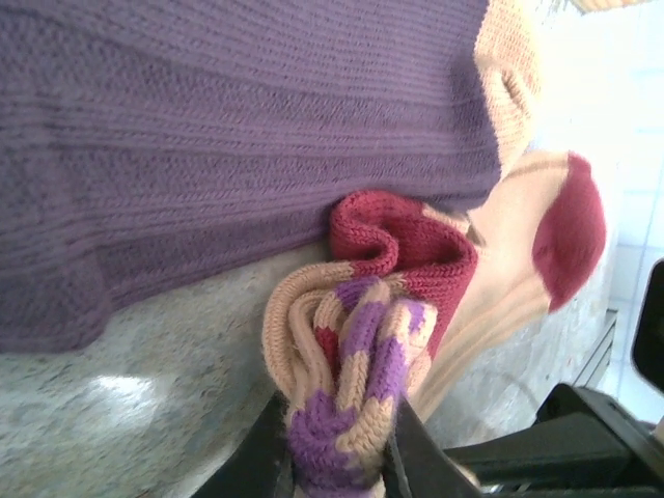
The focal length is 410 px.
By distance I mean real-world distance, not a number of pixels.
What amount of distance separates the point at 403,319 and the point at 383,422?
22 millimetres

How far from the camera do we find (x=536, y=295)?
19.9 centimetres

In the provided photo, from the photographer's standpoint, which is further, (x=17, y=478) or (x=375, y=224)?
(x=375, y=224)

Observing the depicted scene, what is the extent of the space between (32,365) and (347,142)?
0.07 m

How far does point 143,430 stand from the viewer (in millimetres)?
77

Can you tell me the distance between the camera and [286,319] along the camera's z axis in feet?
0.30

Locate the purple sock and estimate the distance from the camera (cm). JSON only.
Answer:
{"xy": [208, 135], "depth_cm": 6.6}

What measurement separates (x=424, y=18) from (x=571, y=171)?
0.13 m

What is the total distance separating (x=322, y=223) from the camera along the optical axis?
0.314 feet

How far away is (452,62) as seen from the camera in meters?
0.11

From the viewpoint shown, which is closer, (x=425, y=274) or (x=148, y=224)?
(x=148, y=224)

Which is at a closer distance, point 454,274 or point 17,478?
point 17,478

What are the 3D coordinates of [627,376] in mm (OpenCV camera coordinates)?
(390, 164, 528)

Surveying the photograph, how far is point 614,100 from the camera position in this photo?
324 mm

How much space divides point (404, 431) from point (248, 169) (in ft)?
0.18

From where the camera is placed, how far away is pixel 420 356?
0.300 ft

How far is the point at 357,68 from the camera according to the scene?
3.47 inches

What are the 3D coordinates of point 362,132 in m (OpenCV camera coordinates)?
(0.007, -0.027, 0.093)
